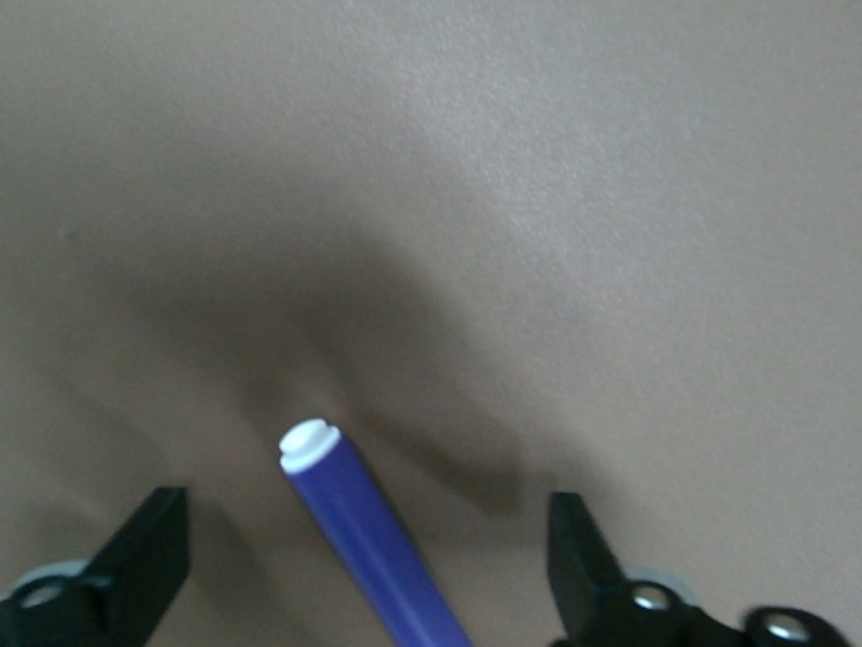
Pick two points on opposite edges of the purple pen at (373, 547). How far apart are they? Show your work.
Physical size ≈ 1.5 cm
Edge pixels: (346, 566), (402, 529)
Size in the image = √((402 − 346)² + (566 − 529)²) = 67 px
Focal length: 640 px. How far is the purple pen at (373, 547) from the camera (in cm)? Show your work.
Depth = focal length × physical size / size in the image = 640 × 1.5 / 67 = 14.3 cm
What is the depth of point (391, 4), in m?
0.133
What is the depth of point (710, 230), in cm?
14.3
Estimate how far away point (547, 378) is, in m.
0.146
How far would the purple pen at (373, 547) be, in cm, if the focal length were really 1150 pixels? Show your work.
Depth = focal length × physical size / size in the image = 1150 × 1.5 / 67 = 25.7 cm
